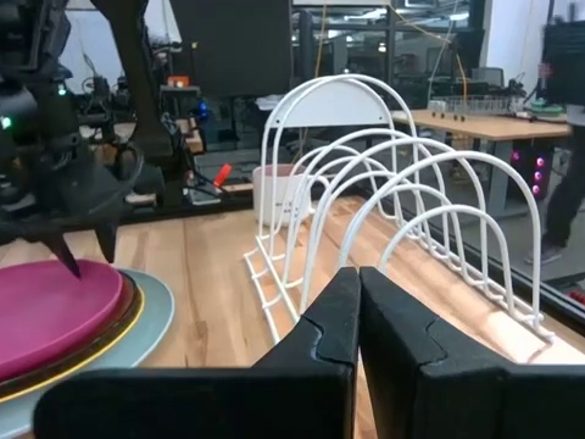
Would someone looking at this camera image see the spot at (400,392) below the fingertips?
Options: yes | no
yes
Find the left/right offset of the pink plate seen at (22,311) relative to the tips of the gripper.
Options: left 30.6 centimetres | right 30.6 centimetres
left 30.6 centimetres
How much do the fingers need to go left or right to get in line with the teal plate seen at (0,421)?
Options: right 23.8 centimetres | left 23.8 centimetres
left 23.8 centimetres
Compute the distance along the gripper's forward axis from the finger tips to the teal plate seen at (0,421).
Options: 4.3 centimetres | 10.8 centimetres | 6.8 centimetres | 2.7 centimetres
10.8 centimetres
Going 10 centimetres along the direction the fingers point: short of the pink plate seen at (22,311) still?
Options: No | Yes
Yes
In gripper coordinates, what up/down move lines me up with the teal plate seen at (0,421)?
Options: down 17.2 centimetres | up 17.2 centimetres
down 17.2 centimetres
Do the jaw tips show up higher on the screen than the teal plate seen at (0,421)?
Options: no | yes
yes
